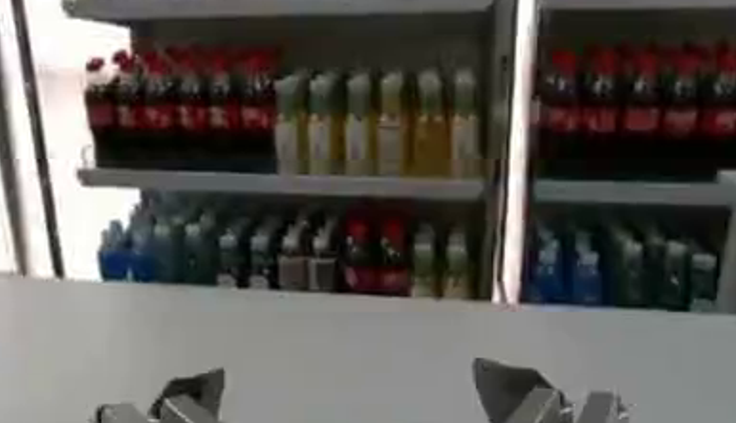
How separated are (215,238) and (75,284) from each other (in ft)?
2.719

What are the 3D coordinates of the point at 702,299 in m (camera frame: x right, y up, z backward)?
(0.653, -0.173, -1.256)

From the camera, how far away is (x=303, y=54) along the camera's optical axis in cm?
156.4

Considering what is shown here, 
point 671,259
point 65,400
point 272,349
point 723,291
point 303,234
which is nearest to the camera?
point 65,400

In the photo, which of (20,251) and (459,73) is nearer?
(459,73)

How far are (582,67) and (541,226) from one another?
34.7 centimetres

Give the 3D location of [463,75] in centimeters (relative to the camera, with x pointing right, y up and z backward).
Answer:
(18.6, 26.5, -127.4)

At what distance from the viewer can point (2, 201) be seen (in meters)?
2.143

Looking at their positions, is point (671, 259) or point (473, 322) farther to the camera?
point (671, 259)

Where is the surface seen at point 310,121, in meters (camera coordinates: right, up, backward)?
(-0.119, 0.181, -1.301)

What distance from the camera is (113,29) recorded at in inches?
75.69

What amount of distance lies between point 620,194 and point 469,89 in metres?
0.349

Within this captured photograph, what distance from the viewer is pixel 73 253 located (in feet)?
7.039

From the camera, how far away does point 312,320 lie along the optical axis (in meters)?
0.521

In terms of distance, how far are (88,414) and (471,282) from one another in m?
1.024

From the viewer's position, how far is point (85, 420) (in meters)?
0.382

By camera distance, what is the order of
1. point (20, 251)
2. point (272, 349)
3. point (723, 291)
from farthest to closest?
1. point (20, 251)
2. point (723, 291)
3. point (272, 349)

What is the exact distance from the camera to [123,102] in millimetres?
1342

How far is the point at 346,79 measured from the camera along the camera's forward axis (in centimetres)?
137.0

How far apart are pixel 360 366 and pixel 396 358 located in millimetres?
30

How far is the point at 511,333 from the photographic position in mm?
502

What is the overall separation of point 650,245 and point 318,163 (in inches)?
27.10

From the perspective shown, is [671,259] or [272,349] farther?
[671,259]
